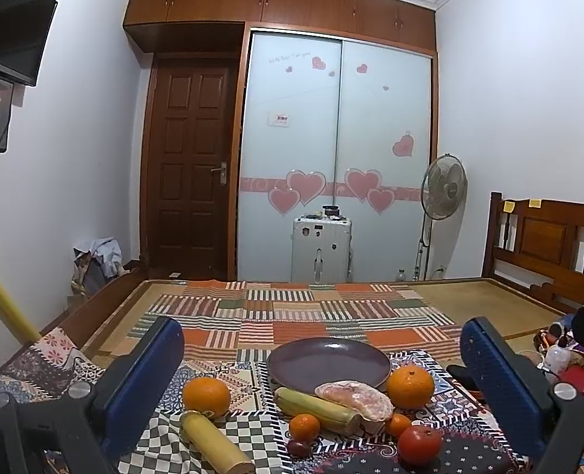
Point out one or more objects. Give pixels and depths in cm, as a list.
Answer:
- patchwork cover (310,307): 130.6 cm
- red tomato (420,445): 28.0 cm
- empty purple plate (328,363): 52.1 cm
- dark grape (297,447): 31.6 cm

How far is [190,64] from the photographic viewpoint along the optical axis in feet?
8.847

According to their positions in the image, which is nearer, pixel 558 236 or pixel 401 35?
pixel 558 236

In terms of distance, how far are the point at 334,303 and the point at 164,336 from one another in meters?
1.296

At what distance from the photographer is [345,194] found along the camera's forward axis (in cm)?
240.2

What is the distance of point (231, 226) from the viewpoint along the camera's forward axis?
231.7cm

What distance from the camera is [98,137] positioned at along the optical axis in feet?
6.655

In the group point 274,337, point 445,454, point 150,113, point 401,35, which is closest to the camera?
point 445,454

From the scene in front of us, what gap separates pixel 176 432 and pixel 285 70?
2.391m

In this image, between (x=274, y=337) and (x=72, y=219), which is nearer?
(x=274, y=337)

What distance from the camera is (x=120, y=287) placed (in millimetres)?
1175

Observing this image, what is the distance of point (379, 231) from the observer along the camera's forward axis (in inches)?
96.69

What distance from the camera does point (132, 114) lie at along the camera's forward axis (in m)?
2.635

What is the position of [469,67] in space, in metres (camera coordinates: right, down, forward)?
(1.218, -1.184, 1.863)

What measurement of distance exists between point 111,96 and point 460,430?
2736 mm

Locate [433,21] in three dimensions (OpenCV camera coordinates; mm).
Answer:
(1174, -1857, 2228)

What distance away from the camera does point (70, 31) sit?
1.309m

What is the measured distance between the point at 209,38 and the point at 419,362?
2.787 metres
